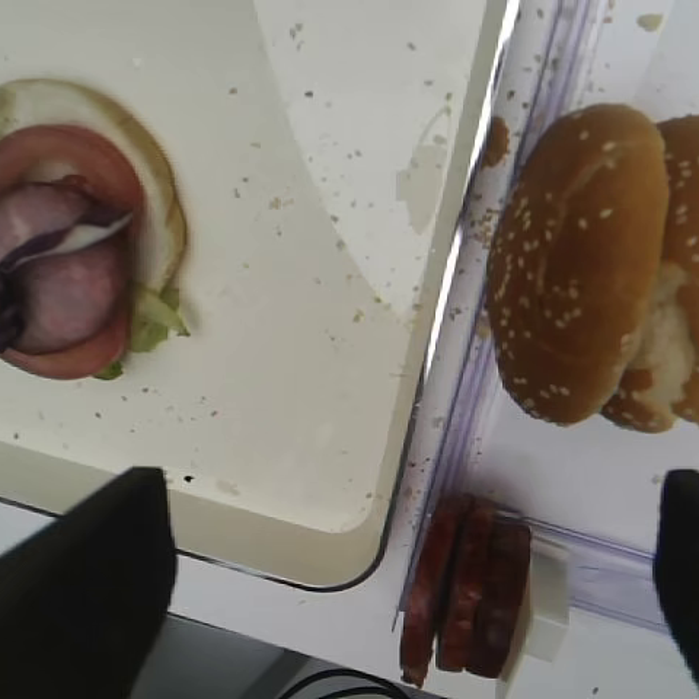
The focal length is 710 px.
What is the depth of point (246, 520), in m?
0.306
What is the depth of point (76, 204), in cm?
23.7
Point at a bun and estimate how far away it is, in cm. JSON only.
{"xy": [575, 254], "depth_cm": 16.4}
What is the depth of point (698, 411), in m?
0.177
